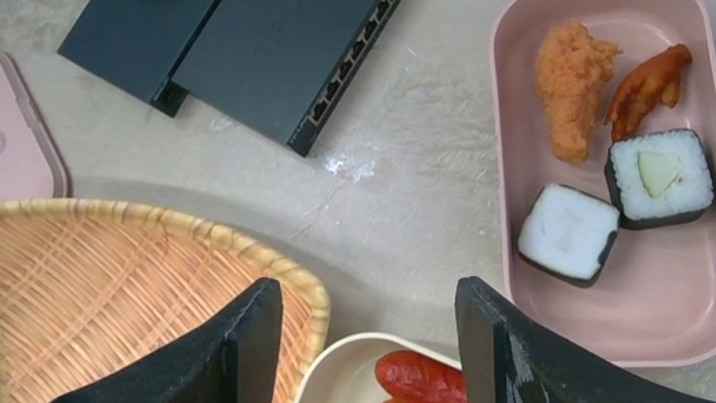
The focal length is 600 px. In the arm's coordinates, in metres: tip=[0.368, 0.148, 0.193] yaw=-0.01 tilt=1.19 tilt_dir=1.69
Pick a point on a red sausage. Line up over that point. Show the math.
Red sausage: pixel (420, 381)
Going straight down, the gripper lands at: (478, 358)
Error right in the image ≈ -0.022 m
Error up in the image ≈ -0.012 m
Image right, in the arm's axes = (cos(yaw), sin(yaw)) = (cos(-0.01), sin(-0.01)) = (1.000, -0.010)
Image up, in the arm's axes = (-sin(yaw), cos(yaw)) = (0.010, 1.000)
Move = error right × image right + error up × image up = -0.022 × (1.000, -0.010) + (-0.012) × (0.010, 1.000) = (-0.022, -0.012) m
New position = tip + move = (0.368, 0.148) + (-0.022, -0.012) = (0.346, 0.136) m
Distance to move = √((-0.022)² + (-0.012)²) = 0.025 m
Lined up before moving (within 0.02 m)? 0.025 ≥ 0.02, so no
